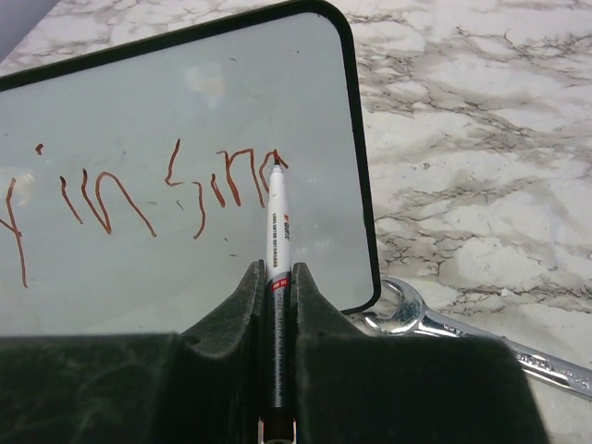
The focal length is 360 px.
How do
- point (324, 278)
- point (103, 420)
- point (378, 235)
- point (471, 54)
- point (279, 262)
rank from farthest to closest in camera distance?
point (471, 54) → point (378, 235) → point (324, 278) → point (279, 262) → point (103, 420)

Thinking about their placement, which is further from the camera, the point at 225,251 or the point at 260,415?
the point at 225,251

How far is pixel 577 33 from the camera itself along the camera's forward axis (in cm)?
39.4

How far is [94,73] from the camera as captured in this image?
0.158 metres

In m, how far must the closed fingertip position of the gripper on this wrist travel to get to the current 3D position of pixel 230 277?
0.091

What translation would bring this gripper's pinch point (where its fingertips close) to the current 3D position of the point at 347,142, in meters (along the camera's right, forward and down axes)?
(0.030, 0.032, -0.060)

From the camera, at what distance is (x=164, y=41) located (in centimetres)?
15.5

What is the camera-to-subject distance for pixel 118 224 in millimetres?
203

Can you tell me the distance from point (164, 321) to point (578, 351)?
0.974ft

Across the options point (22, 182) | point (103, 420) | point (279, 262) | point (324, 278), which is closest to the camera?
point (103, 420)

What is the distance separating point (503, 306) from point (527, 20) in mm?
347

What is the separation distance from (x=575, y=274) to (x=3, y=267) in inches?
16.04

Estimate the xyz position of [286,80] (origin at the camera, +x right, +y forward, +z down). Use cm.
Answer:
(-0.6, 16.1, -6.4)

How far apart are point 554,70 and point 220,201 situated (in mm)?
388

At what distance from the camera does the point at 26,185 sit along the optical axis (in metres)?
0.184

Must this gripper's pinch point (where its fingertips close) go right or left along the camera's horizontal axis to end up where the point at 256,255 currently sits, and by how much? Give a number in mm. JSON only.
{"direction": "left", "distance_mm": 20}

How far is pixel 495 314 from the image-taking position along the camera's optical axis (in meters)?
0.277

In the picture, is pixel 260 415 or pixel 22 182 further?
pixel 22 182

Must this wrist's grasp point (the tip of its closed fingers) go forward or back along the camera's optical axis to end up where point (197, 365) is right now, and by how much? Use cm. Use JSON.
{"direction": "back", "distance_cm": 10.7}

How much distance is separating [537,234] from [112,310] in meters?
0.336

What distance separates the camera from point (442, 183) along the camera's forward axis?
336 millimetres

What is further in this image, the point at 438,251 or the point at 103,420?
the point at 438,251

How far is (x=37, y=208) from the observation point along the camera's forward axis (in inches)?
7.60

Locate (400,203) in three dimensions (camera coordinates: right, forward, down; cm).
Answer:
(9.3, 33.4, -1.9)

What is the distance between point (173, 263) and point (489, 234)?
0.835ft

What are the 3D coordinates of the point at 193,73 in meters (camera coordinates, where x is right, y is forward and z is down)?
(-0.046, 0.158, -0.066)

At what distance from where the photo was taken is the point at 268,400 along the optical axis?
0.305ft
